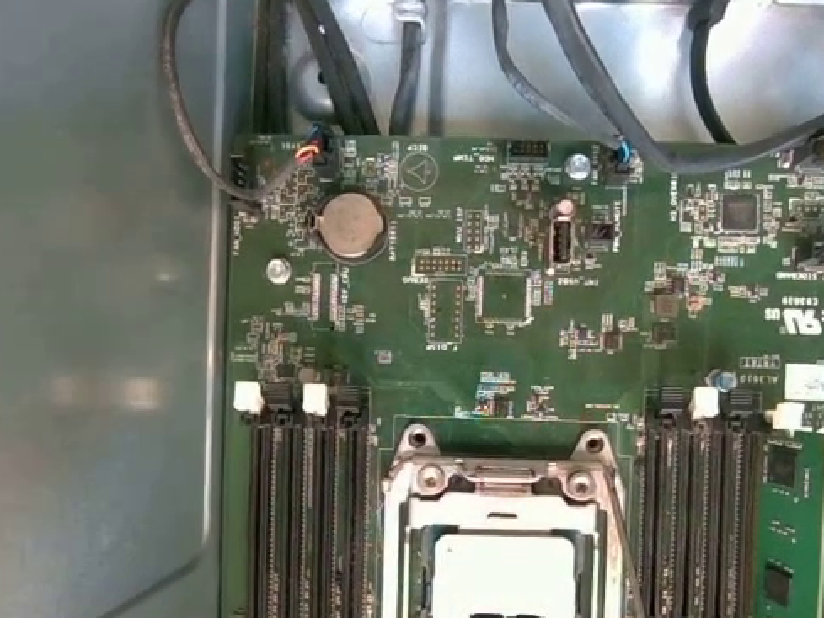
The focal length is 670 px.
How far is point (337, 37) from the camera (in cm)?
22.0
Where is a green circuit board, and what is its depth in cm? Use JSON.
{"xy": [767, 277], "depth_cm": 21.1}
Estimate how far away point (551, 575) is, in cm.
20.4
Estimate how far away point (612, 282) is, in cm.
21.2
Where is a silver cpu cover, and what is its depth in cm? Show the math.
Position in the image: (486, 536)
Opposite edges: (383, 562), (622, 567)
Apparent size = sqrt((622 - 383)^2 + (567 - 562)^2) = 239 px
Actual size: about 7.6 cm
Depth = focal length * actual size / apparent size = 670 * 7.6 / 239 = 21.3 cm
